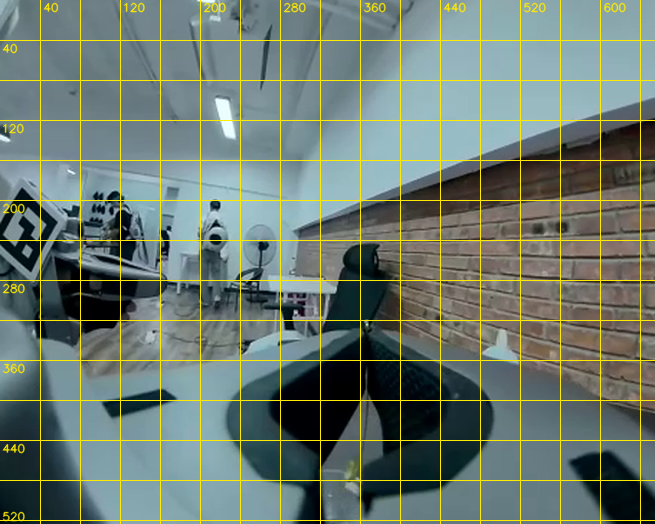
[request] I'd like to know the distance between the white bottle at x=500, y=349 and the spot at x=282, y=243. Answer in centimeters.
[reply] 438
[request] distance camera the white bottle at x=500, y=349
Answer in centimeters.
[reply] 30
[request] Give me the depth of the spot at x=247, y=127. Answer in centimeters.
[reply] 349
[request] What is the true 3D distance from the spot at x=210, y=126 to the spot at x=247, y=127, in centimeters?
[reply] 103
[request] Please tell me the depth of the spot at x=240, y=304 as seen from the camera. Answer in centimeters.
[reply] 372
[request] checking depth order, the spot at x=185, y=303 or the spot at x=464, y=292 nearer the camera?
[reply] spot at x=464, y=292
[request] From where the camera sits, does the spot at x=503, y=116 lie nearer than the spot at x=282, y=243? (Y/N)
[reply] Y
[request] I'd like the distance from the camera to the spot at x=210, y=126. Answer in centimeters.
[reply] 379
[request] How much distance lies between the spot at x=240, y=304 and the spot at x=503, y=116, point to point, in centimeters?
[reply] 403
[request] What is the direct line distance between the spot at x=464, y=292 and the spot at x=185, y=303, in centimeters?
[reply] 386
